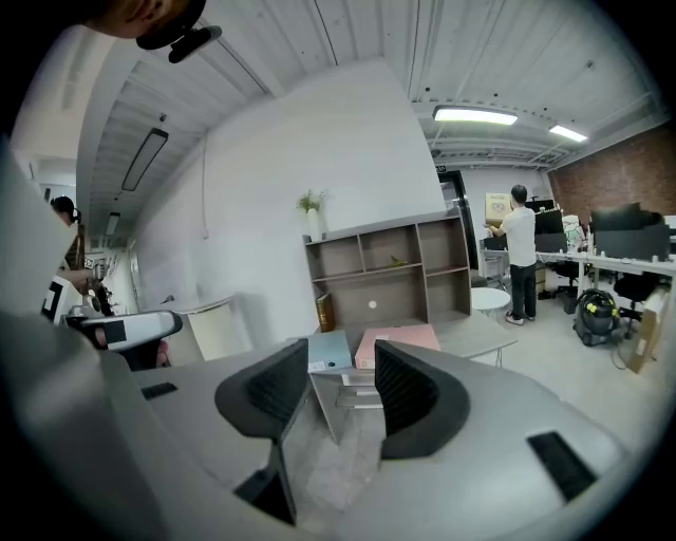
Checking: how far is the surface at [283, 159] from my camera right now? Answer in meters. 0.996 meters
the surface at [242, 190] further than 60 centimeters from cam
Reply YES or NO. YES
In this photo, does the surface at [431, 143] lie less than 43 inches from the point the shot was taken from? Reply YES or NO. NO
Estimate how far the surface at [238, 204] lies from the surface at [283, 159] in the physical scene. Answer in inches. 20.2 inches
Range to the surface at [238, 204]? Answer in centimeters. 110.9 centimeters
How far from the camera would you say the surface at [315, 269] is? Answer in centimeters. 94.2 centimeters
